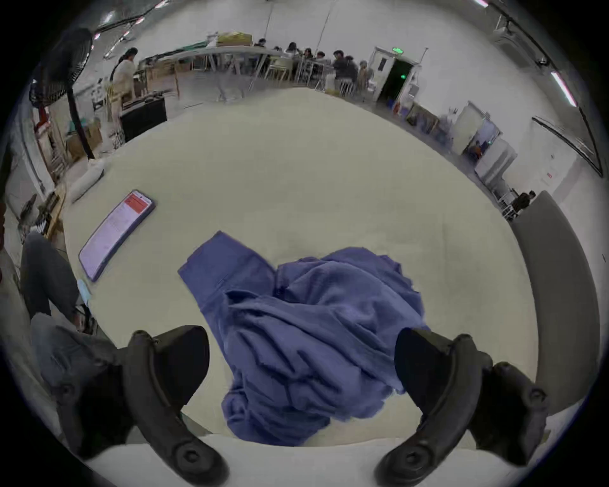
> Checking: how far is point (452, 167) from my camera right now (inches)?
Roughly 33.8 in.
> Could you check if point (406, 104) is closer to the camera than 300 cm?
no
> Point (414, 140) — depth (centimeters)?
That's 88.5 cm.
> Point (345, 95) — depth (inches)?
Roughly 146.0 in from the viewpoint.
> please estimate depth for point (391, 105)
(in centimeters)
487.1 cm.
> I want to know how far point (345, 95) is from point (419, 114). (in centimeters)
Best guess: 268.1 cm.
